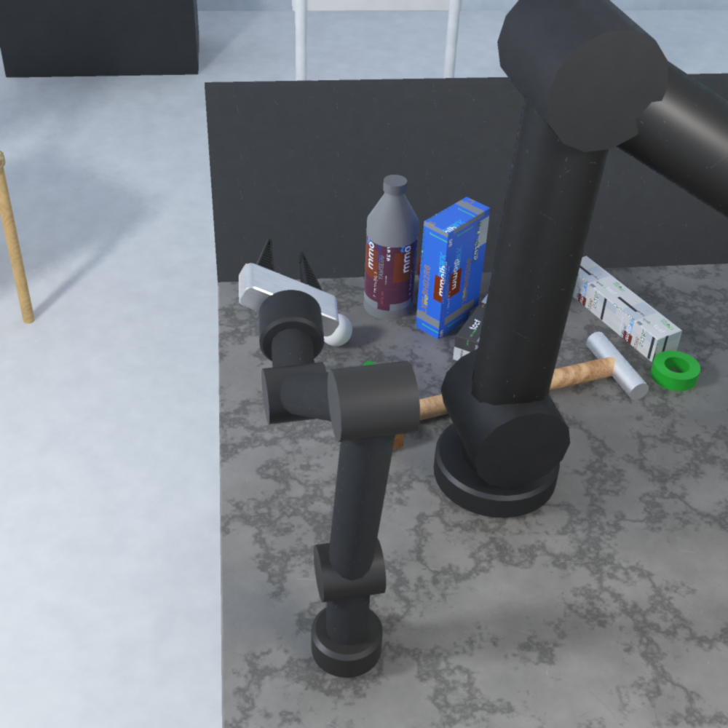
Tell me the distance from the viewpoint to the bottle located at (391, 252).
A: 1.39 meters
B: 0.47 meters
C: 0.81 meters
A
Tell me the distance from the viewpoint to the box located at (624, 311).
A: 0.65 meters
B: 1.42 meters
B
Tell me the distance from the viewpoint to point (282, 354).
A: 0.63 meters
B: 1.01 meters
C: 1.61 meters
B
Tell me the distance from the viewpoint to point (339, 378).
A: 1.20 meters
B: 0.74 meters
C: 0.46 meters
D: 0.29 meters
B
